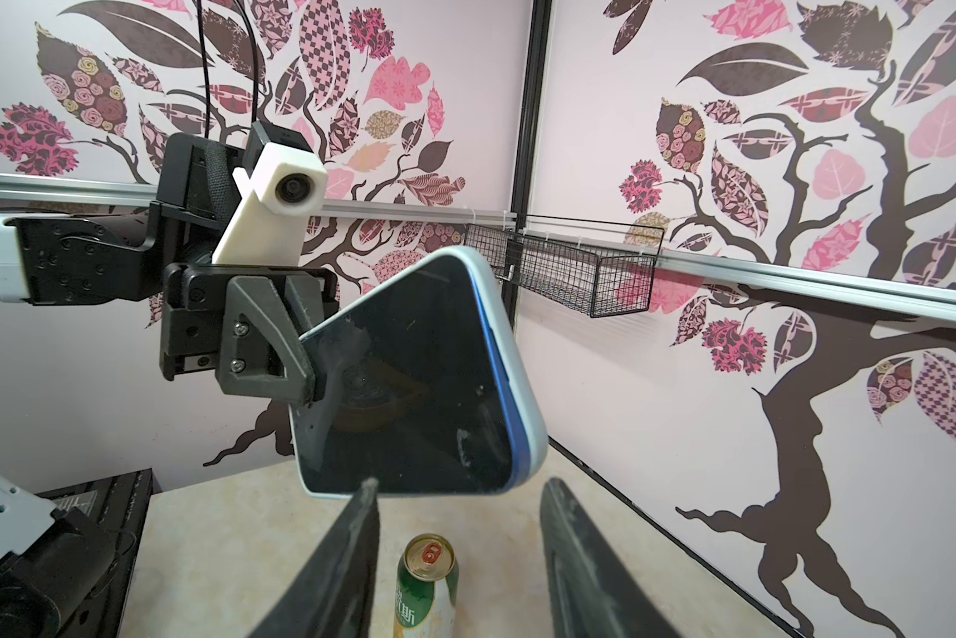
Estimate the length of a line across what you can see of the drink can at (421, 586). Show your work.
Real span ≈ 6.1 cm
Endpoints: (397, 584), (457, 589)
Span in pixels = √((457 − 397)² + (589 − 584)²) = 60 px
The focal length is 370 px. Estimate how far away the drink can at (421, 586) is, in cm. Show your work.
Depth = focal length × real span / span in pixels = 370 × 6.1 / 60 = 37.6 cm
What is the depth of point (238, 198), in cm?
27.3
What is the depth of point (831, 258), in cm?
47.3
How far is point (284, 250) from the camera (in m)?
0.25
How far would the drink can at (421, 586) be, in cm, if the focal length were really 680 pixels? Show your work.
Depth = focal length × real span / span in pixels = 680 × 6.1 / 60 = 69.1 cm
